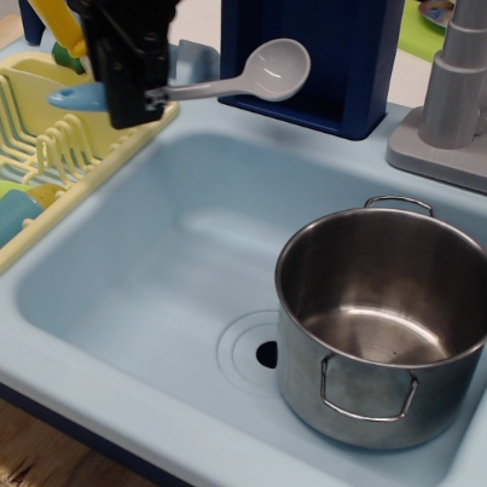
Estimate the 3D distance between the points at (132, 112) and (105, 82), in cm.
2.5
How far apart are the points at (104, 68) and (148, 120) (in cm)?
4.2
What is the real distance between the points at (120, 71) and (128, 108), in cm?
3.0
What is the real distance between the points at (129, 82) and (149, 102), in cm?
2.4
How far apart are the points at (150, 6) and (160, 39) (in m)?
0.023
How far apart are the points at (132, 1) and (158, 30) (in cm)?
2.3
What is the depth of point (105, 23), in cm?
33.9
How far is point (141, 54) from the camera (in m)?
0.288
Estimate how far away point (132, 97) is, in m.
0.341
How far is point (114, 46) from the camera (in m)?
0.312
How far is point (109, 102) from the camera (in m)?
0.334
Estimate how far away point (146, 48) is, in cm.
28.8
